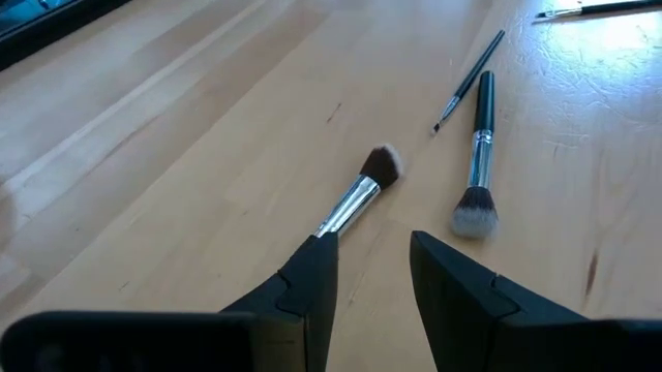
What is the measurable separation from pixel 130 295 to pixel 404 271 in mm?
134

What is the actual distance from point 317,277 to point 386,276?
0.312ft

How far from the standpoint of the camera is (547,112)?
22.0 cm

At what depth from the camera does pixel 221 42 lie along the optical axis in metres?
0.307

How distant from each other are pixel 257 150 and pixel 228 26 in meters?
0.181

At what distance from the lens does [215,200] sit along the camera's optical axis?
194mm

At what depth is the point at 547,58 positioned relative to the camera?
25.6 centimetres

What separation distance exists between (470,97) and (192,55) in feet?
0.779

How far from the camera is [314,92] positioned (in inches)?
9.84

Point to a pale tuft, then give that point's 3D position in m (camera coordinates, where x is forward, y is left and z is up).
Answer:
(476, 219), at (0.163, -0.069, -0.015)

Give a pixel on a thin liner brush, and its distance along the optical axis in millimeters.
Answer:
(471,76), 245 millimeters

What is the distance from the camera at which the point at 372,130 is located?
22.0 centimetres

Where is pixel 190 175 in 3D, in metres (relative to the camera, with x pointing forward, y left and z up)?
(0.208, 0.089, 0.009)

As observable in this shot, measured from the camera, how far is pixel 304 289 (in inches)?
2.61

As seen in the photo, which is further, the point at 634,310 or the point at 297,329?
the point at 634,310

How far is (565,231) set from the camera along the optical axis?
16.7cm

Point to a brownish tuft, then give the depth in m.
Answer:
(380, 166), 0.188 m

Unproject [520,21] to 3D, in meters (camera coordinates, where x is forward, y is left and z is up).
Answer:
(0.292, -0.165, 0.148)

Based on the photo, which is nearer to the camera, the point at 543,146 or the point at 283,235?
the point at 283,235

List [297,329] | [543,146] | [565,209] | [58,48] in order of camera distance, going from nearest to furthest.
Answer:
1. [297,329]
2. [565,209]
3. [543,146]
4. [58,48]
